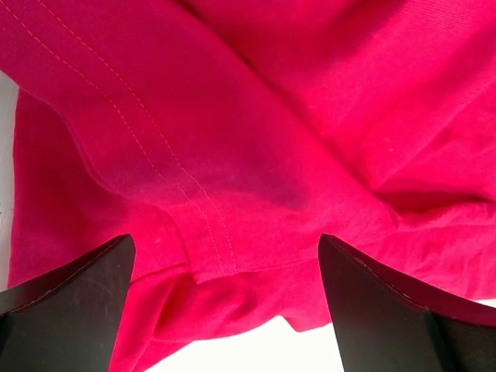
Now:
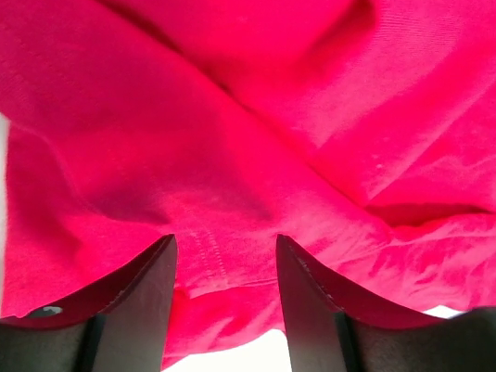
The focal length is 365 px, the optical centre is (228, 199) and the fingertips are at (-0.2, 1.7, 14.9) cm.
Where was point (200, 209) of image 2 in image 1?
[215, 189]
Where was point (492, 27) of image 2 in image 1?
out of view
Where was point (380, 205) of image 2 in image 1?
[388, 190]
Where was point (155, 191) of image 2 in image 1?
[170, 168]
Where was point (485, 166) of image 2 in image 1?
[489, 154]
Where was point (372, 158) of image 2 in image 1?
[385, 142]
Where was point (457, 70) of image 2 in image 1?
[474, 53]
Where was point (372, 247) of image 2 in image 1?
[380, 232]
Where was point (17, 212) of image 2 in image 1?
[24, 190]
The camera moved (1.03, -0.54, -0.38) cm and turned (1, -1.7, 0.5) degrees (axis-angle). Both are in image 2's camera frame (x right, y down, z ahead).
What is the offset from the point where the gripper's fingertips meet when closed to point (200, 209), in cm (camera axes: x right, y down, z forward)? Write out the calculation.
Same point in image 1: (215, 189)
Lens distortion: small
Corrected for the turn = (215, 189) rotated by (-1, 1.7, -0.5) degrees = (226, 195)
Parallax in x = 226 - 200 = 26 px
Pixels from centre = 226 - 228 = -2 px
Depth = (focal length * move right - pixels from centre * move ahead) / parallax = (365 * 1.03 - (-2) * (-0.38)) / 26 = (375.95 - 0.76) / 26 = 375.19 / 26 = 14.4 cm
Right of the camera = (x - centre x) * depth / focal length = (200 - 228) * 14.4 / 365 = -1.1 cm
Down from the camera = (y - centre y) * depth / focal length = (209 - 199) * 14.4 / 365 = 0.4 cm
Offset = (right, down, depth) - fingertips = (-1.1, 0.4, 14.4) - (-0.2, 1.7, 14.9) = (-0.9, -1.3, -0.5) cm
Between the fingers? maybe
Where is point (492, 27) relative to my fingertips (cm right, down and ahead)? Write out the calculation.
Same point in image 1: out of view, so can't triangulate
Estimated depth ≈ 14.5 cm
Right of the camera = (x - centre x) * depth / focal length = (492 - 228) * 14.5 / 365 = 10.5 cm
Down from the camera = (y - centre y) * depth / focal length = (27 - 199) * 14.5 / 365 = -6.8 cm
Offset = (right, down, depth) - fingertips = (10.5, -6.8, 14.5) - (-0.2, 1.7, 14.9) = (10.7, -8.5, -0.4) cm
Between the fingers? no
